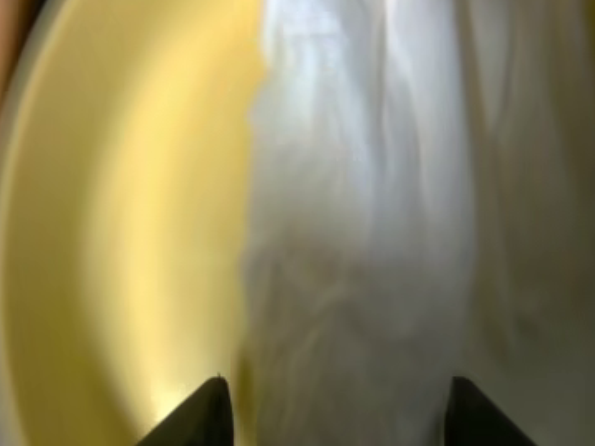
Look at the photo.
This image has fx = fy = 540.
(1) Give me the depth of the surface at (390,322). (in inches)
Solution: 3.8
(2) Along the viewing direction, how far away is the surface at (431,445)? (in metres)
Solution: 0.095
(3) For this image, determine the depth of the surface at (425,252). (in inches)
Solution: 3.8
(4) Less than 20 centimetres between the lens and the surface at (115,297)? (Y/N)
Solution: Y.
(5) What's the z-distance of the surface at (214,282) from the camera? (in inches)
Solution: 4.1
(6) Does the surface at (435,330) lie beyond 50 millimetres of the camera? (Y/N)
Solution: Y.
